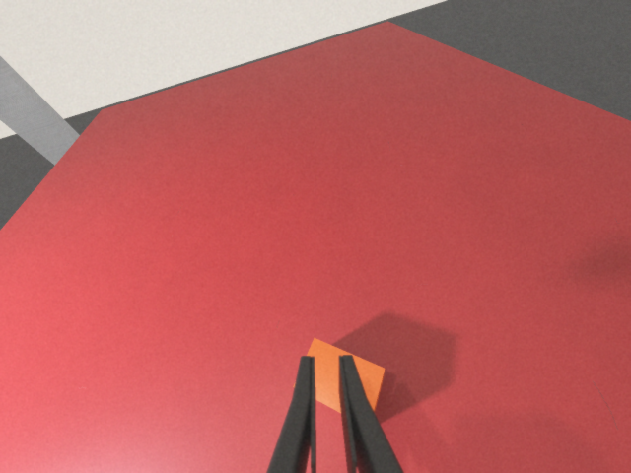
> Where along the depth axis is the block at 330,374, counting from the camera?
15.7 cm
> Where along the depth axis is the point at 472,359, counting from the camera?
17.6 cm
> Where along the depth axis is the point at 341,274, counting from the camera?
23.9 cm
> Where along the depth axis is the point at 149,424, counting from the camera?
19.0 cm
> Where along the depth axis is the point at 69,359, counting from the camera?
23.9 cm
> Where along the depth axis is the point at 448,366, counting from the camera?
17.6 cm
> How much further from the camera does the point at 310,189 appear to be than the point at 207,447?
15.3 cm
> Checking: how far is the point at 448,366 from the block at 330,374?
8.8 cm
